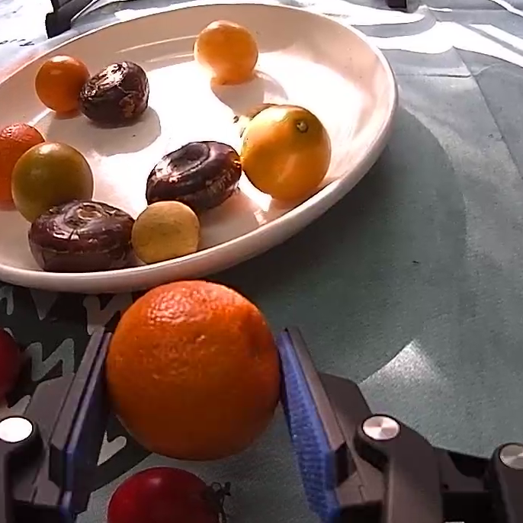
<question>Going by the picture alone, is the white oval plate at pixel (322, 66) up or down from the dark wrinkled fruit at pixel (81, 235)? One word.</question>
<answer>up</answer>
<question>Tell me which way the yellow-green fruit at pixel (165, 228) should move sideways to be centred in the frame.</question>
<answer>right</answer>
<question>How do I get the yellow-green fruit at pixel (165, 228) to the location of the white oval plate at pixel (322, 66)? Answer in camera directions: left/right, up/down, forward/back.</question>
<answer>8.7 cm to the right, 9.7 cm up, 10.0 cm forward</answer>
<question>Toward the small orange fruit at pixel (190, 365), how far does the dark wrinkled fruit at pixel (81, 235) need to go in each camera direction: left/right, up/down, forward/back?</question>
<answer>4.2 cm to the right, 2.5 cm down, 7.3 cm back</answer>
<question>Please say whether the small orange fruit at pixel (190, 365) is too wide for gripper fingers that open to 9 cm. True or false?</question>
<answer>false</answer>
